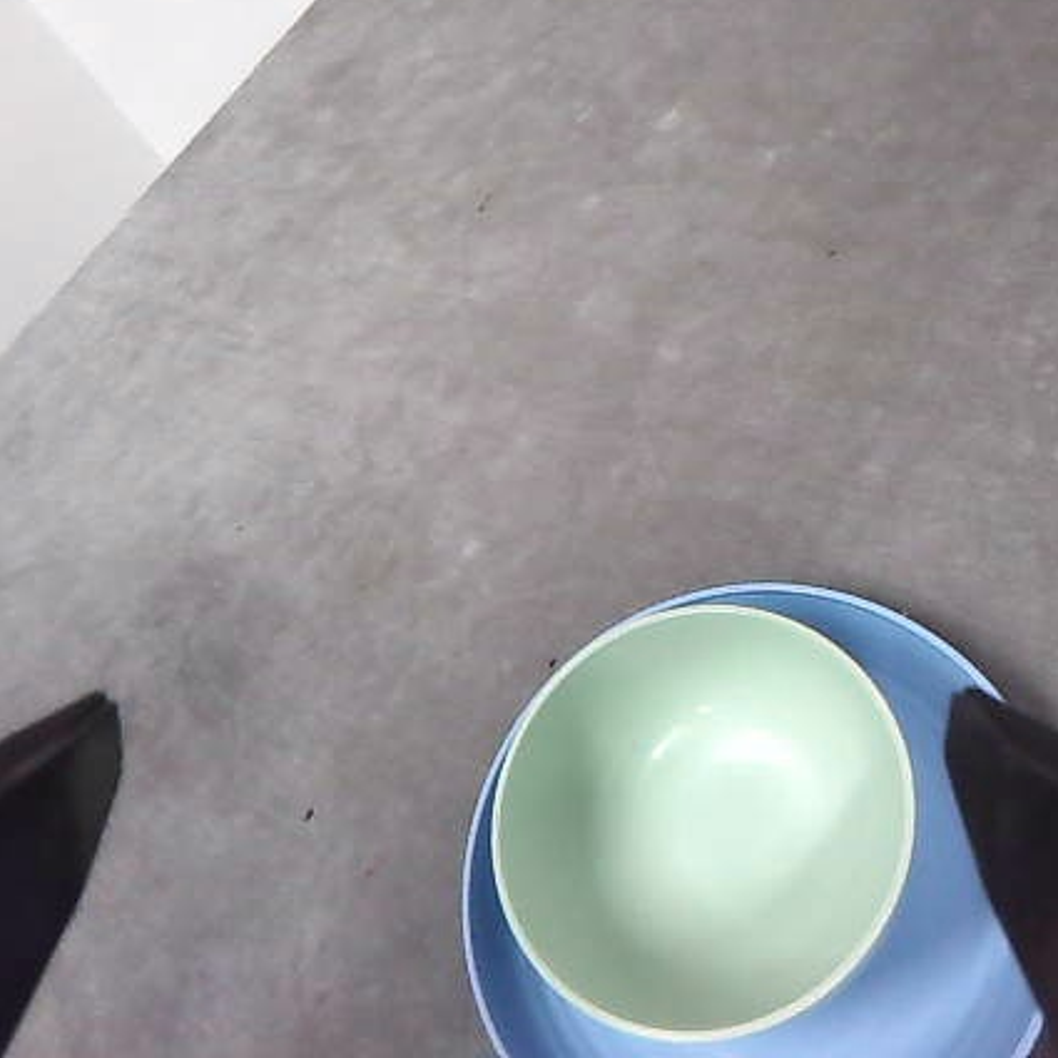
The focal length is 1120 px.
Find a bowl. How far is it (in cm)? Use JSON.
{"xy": [703, 815], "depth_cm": 40.1}
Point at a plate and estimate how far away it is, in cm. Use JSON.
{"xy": [942, 989], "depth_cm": 34.5}
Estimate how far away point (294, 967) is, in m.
0.436
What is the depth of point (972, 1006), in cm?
33.8
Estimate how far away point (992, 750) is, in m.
0.110
